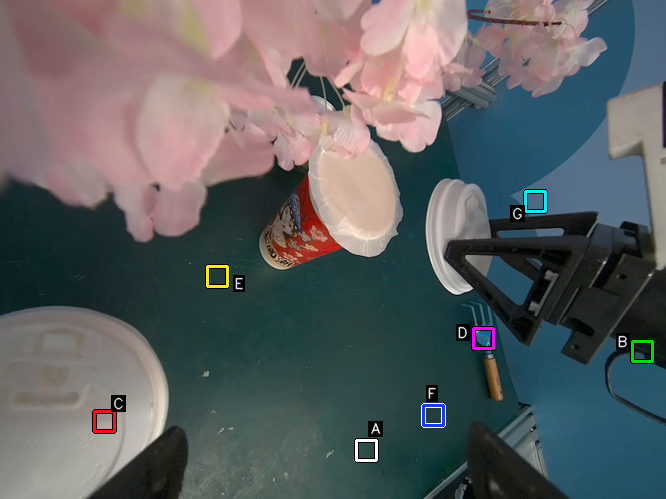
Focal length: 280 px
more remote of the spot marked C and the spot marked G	spot marked G
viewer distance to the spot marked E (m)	0.32
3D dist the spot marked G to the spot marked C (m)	0.73
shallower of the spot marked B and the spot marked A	spot marked B
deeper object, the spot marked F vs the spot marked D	spot marked D
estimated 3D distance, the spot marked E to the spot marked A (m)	0.30
